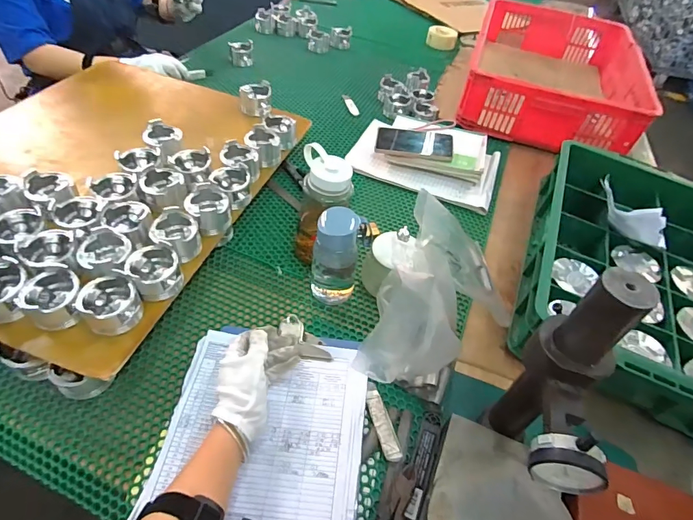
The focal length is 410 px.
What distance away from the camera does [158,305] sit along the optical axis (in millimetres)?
548

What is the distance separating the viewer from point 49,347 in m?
0.495

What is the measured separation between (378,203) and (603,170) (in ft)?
1.683

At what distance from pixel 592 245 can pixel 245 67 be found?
3.221 feet

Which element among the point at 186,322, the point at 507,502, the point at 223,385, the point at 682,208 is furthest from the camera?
the point at 682,208

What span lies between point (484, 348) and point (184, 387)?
1.422 ft

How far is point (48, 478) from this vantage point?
1.515ft

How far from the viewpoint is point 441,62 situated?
53.70 inches

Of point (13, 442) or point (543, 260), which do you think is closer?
point (13, 442)

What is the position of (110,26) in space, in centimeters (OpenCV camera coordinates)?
(-65.5, -64.6, 113.3)

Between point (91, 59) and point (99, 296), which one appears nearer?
point (99, 296)

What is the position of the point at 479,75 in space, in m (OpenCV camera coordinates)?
(0.310, -0.430, 0.960)

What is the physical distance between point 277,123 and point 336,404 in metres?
0.549

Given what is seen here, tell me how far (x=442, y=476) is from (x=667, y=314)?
47.7cm

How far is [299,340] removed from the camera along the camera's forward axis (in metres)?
0.567

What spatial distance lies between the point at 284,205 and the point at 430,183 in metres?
0.317

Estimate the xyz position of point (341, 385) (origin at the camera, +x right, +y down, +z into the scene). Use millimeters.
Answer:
(-6, 165, 542)

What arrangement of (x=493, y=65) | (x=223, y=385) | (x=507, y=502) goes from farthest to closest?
(x=493, y=65) > (x=223, y=385) > (x=507, y=502)

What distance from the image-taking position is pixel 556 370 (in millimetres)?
369

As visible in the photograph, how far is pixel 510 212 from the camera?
86.7 cm

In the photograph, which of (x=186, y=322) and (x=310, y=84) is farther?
(x=310, y=84)

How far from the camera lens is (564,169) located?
775mm

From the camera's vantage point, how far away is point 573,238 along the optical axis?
2.658ft
